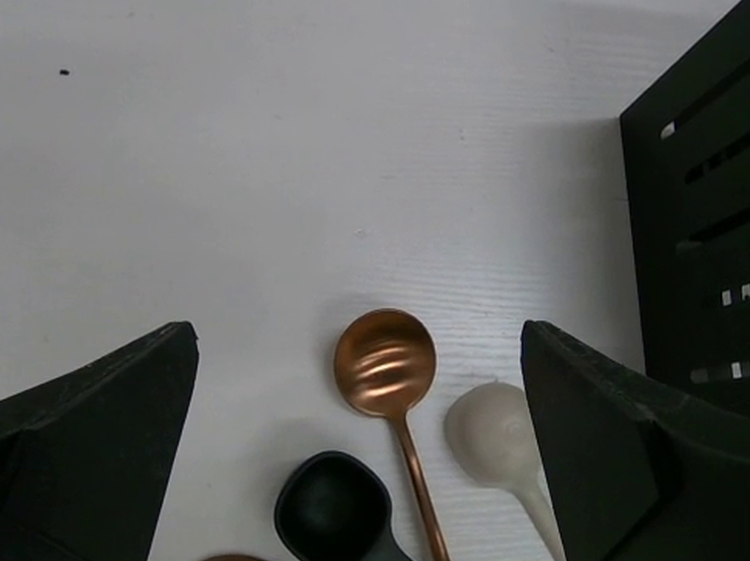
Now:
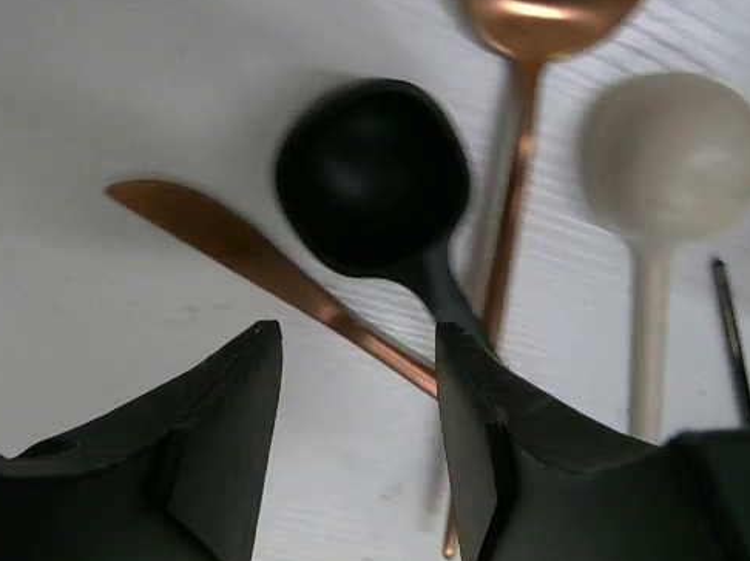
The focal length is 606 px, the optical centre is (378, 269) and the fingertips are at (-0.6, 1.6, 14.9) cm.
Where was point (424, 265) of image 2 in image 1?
[383, 553]
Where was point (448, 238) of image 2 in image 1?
[390, 531]
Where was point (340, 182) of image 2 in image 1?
[314, 517]
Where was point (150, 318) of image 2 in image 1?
out of view
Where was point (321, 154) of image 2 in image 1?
[299, 505]
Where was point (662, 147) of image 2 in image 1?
[484, 428]
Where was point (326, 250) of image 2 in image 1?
out of view
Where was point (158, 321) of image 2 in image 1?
out of view
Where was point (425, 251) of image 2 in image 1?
[379, 544]
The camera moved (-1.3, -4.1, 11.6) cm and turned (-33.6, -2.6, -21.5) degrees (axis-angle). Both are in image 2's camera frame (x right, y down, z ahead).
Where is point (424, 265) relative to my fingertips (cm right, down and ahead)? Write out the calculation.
Match in image 1: (383, 553)
Lens distortion: small
With the camera's turn undone = (383, 553) rotated by (33.6, 2.6, 21.5) degrees = (378, 175)
Disparity in y = 175 - 265 = -90 px
Pixels from centre = 175 - 269 = -94 px
Depth = (focal length * move down - pixels from centre * move ahead) / disparity = (606 * (-4.1) - (-94) * 11.6) / (-90) = (-2484.6 - (-1090.4)) / (-90) = -1394.2 / (-90) = 15.5 cm
Right of the camera = (x - centre x) * depth / focal length = (424 - 378) * 15.5 / 606 = 1.2 cm
Down from the camera = (y - centre y) * depth / focal length = (265 - 269) * 15.5 / 606 = -0.1 cm
From the fingertips = (right, down, depth) - fingertips = (1.2, -0.1, 15.5) - (-0.6, 1.6, 14.9) = (1.8, -1.7, 0.6) cm
Would the fingertips close on that exact spot? no
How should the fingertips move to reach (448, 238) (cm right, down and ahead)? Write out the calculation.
Match in image 1: (390, 531)
Lens distortion: small
With the camera's turn undone = (390, 531) rotated by (33.6, 2.6, 21.5) degrees = (390, 160)
Disparity in y = 160 - 238 = -78 px
Pixels from centre = 160 - 269 = -109 px
Depth = (focal length * move down - pixels from centre * move ahead) / disparity = (606 * (-4.1) - (-109) * 11.6) / (-78) = (-2484.6 - (-1264.4)) / (-78) = -1220.2 / (-78) = 15.6 cm
Right of the camera = (x - centre x) * depth / focal length = (448 - 378) * 15.6 / 606 = 1.8 cm
Down from the camera = (y - centre y) * depth / focal length = (238 - 269) * 15.6 / 606 = -0.8 cm
From the fingertips = (right, down, depth) - fingertips = (1.8, -0.8, 15.6) - (-0.6, 1.6, 14.9) = (2.4, -2.4, 0.7) cm
Would the fingertips close on that exact spot? no
